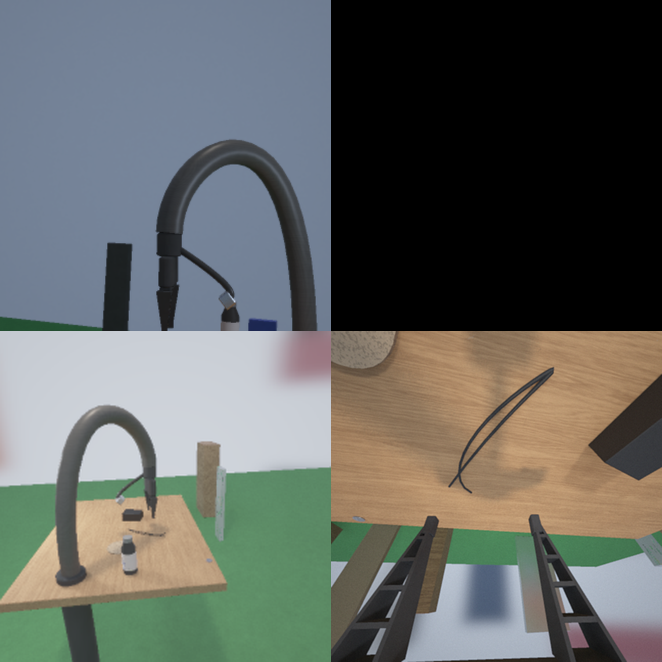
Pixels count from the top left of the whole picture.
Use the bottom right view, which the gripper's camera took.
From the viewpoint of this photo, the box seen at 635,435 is 115 mm away.
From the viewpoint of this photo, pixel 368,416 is 129 mm away.
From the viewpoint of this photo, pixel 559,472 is 189 mm away.
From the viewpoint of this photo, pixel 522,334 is 92 mm away.
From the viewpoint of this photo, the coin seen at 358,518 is 273 mm away.
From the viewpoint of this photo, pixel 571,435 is 148 mm away.
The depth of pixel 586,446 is 159 mm.
